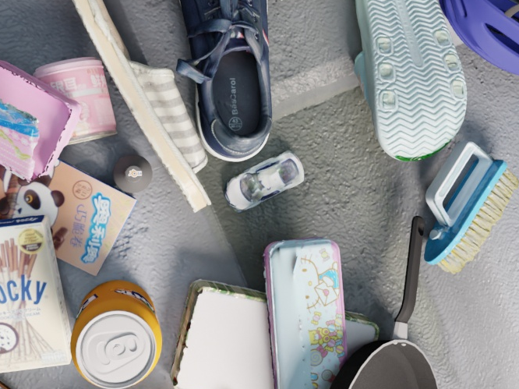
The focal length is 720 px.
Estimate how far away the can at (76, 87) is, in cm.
69.8
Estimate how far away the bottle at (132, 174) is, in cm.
68.8
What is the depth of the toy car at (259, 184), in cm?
75.7
